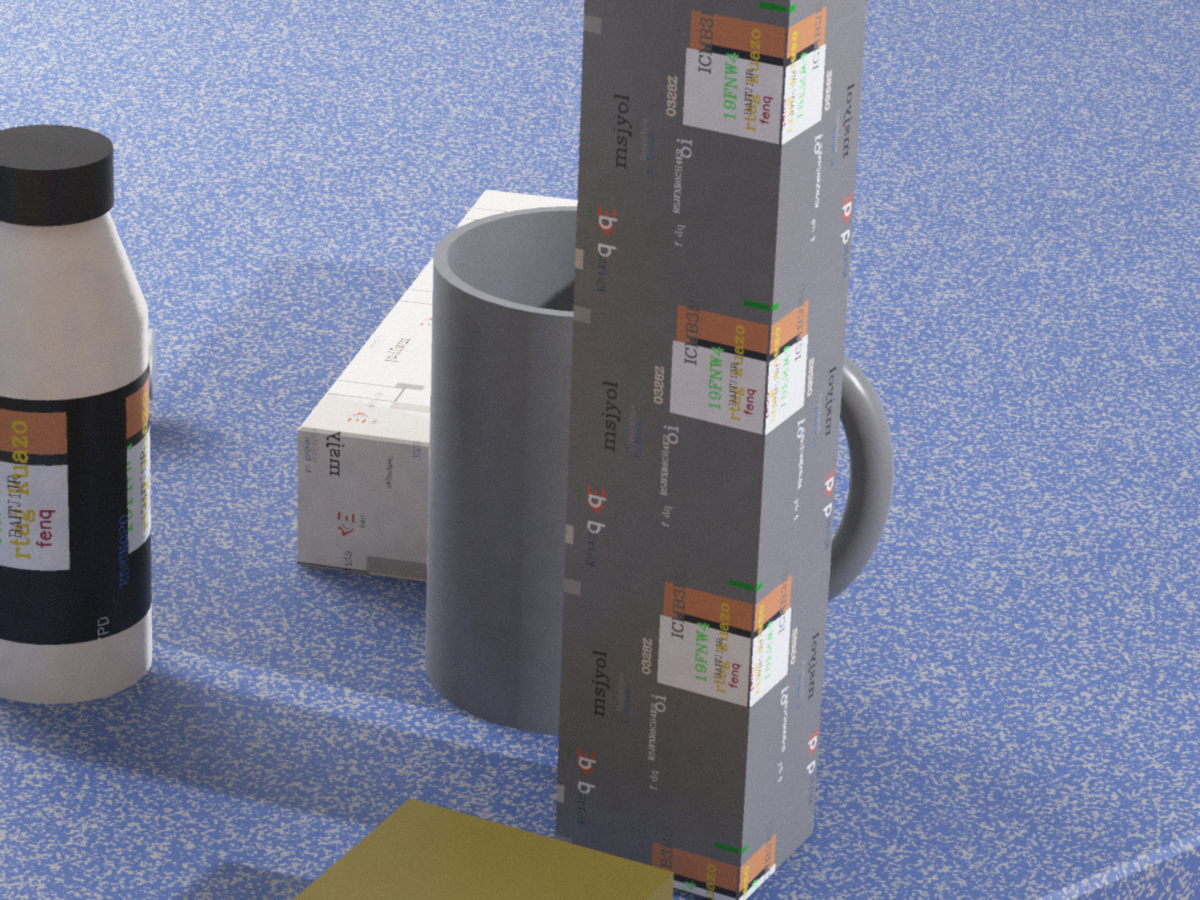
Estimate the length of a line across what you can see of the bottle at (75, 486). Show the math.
Physical size ~ 13.1 cm
Endpoints: (75, 701), (76, 127)
Apparent size = sqrt((76 - 75)**2 + (701 - 127)**2) = 574 px
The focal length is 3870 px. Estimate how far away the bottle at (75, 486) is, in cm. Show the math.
Distance from the camera = focal length * physical size / apparent size = 3870 * 13.1 / 574 = 88.3 cm
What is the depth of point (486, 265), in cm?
88.9
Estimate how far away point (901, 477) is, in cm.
101.3
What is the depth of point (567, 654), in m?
0.805
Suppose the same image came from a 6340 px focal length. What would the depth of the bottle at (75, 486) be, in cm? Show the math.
Distance from the camera = focal length * physical size / apparent size = 6340 * 13.1 / 574 = 144.7 cm
